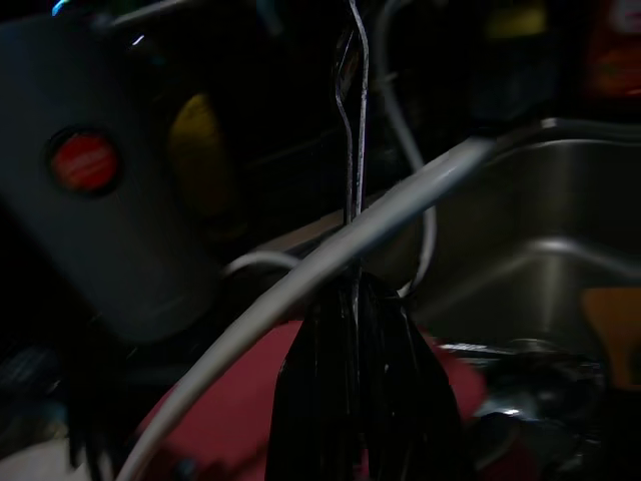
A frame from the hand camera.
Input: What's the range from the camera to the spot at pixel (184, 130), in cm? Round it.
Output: Roughly 42 cm from the viewpoint.
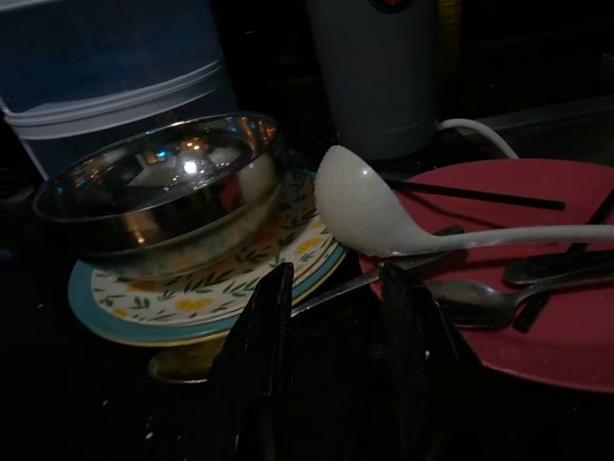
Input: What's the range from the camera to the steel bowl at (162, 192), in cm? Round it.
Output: Roughly 29 cm from the viewpoint.
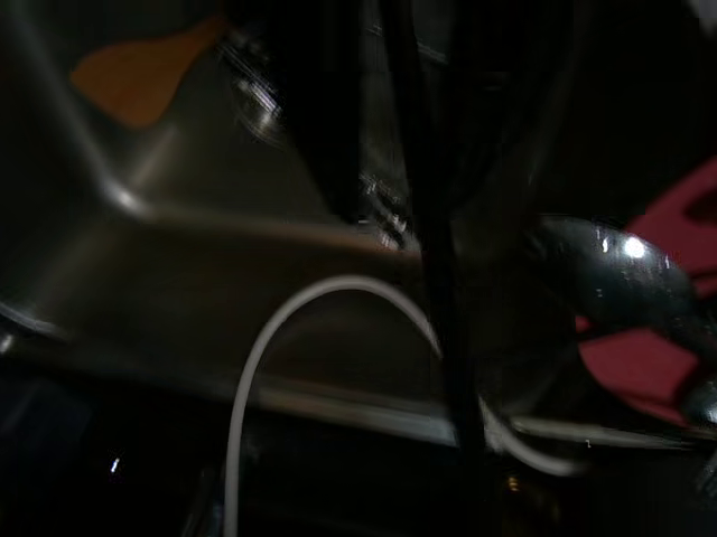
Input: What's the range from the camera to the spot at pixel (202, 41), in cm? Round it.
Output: Roughly 38 cm from the viewpoint.
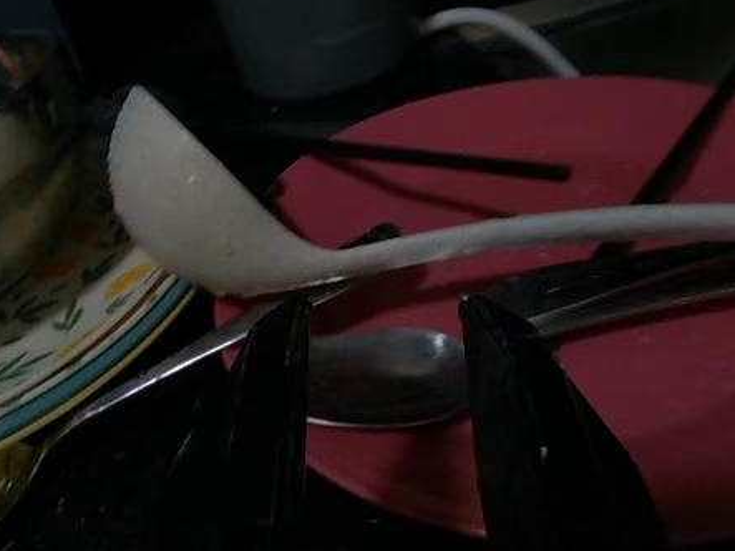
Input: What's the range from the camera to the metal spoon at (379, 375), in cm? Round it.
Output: Roughly 19 cm from the viewpoint.
